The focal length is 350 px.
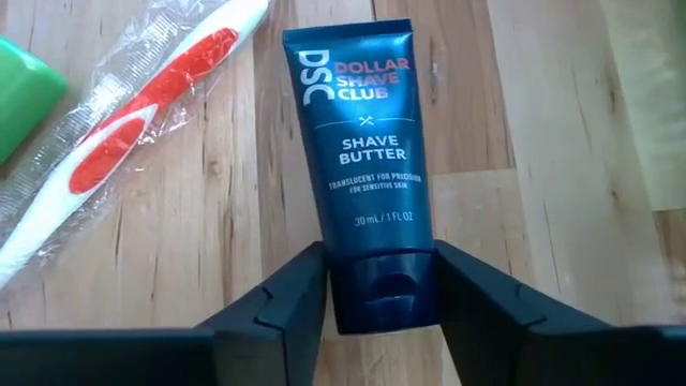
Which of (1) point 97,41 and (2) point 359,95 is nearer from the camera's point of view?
(2) point 359,95

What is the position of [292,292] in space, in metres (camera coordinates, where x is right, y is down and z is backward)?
(-0.012, 0.020, -0.071)

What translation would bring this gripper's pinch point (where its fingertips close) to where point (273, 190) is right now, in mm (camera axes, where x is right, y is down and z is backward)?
(-36, -20, -6)

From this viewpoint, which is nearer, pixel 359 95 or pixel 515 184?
pixel 359 95

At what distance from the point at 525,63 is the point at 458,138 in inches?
1.55

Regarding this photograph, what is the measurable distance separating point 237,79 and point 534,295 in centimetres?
11.1

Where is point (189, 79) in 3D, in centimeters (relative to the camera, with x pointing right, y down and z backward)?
(-5.4, -3.8, -11.6)

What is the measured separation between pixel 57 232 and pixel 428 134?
0.122 m

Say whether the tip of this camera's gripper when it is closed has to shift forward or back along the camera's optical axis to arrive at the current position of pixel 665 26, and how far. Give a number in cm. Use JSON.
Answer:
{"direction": "forward", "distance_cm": 2.1}

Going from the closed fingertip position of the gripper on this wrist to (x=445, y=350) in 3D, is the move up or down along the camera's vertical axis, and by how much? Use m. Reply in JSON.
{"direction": "down", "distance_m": 0.030}

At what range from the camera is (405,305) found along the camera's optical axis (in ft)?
0.277

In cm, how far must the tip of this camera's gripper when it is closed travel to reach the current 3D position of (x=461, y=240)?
2.6

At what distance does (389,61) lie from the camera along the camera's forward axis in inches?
3.79

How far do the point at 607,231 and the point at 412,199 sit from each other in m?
0.074

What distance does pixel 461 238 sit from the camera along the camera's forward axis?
0.113 metres

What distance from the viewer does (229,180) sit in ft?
0.378

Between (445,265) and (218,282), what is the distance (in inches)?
2.73

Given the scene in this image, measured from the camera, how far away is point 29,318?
0.106 metres

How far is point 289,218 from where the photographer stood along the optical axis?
113 millimetres

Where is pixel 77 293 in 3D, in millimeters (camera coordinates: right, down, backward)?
(-85, 31, -107)

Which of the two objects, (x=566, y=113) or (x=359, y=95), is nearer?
(x=359, y=95)

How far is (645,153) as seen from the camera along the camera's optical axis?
0.120 m

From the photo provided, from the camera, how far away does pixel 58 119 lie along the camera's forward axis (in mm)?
114

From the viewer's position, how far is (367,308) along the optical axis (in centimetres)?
8.5

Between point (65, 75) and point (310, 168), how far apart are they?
0.097 metres
